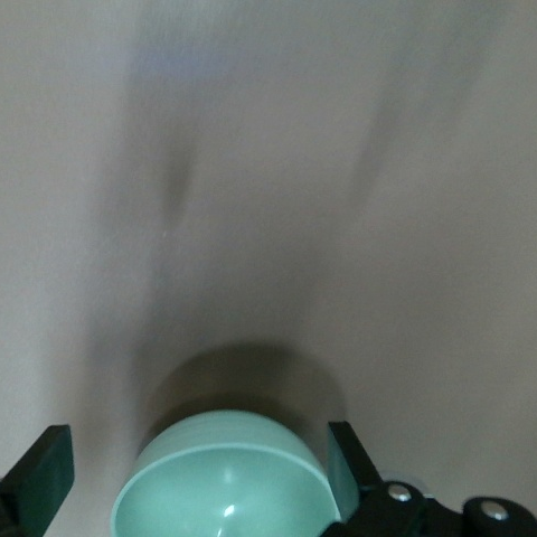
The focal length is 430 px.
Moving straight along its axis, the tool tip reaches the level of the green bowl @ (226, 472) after 10.9 cm.
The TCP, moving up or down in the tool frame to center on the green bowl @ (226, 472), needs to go 8.6 cm down.
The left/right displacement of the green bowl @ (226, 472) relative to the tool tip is 0.9 cm right.
